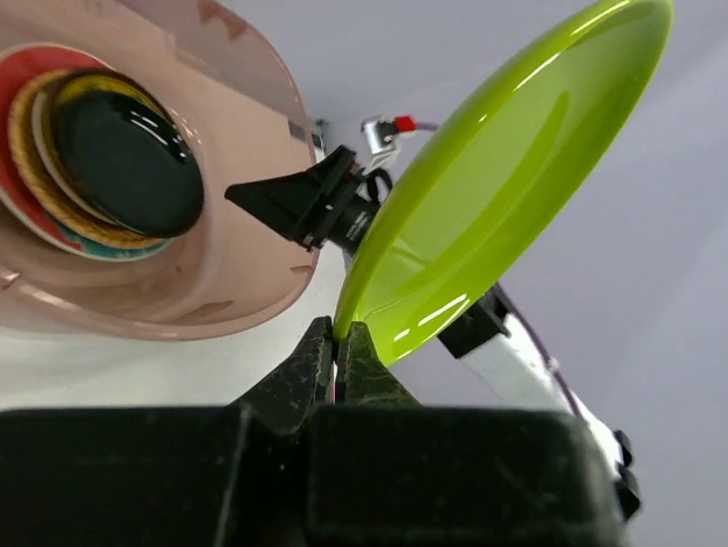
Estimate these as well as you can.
Q1. Quick sanity check: the spot at <150, 317> more than 74cm out from the camera? Return a boolean.
A1. false

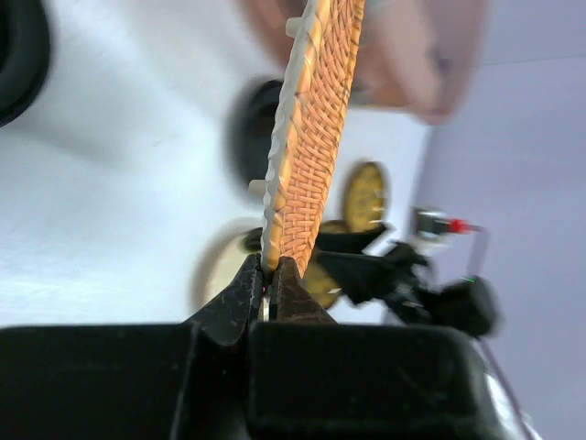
Q2. Quick sanity check: the spot at <555, 331> more than 100cm out from the camera? Return a boolean.
A2. false

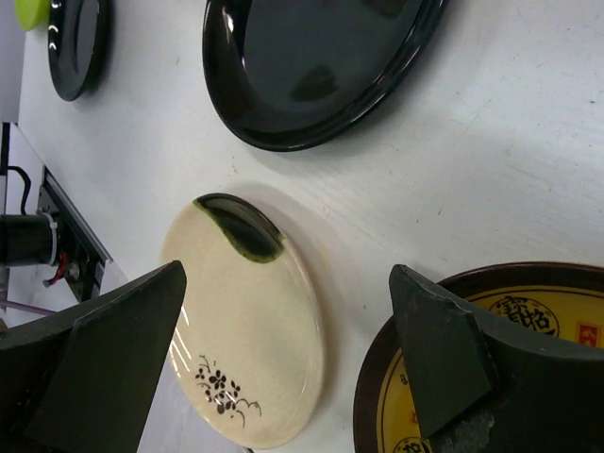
Q3. Quick sanity check: the spot at <367, 53> more than 6.9cm out from the camera? Return a boolean.
A3. true

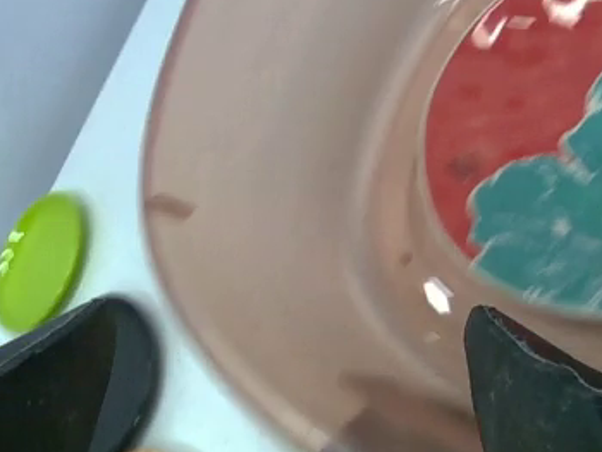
Q4. Quick sanity check: the spot at <23, 317> more than 90cm out from the camera? Return a boolean.
A4. false

